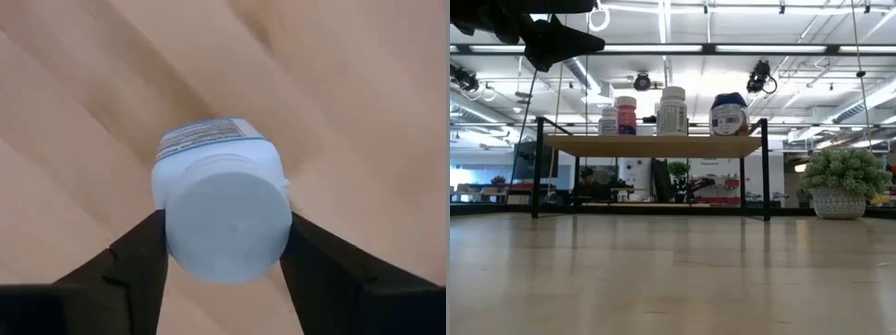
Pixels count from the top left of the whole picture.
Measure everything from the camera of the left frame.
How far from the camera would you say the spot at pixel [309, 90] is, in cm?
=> 16.5 centimeters from the camera.
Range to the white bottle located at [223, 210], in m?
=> That's 0.086 meters.
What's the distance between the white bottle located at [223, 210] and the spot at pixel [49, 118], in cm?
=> Best guess: 12.3 centimeters.
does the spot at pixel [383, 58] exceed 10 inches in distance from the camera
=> no
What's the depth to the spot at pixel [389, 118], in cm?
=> Roughly 17.3 centimeters from the viewpoint.
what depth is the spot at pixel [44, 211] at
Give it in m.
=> 0.169 meters from the camera.
